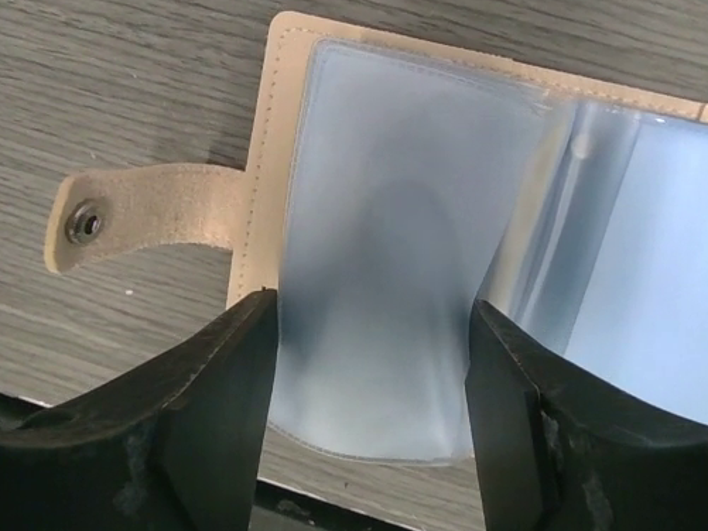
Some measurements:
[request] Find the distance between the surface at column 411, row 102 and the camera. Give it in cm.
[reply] about 12.9 cm
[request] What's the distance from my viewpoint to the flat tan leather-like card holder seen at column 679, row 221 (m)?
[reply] about 0.137 m
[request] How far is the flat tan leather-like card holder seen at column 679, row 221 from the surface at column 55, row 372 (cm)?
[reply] about 17.8 cm
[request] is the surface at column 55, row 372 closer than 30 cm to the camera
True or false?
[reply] true
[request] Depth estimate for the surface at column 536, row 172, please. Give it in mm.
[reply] about 137 mm
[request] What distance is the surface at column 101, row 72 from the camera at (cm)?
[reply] about 15.8 cm
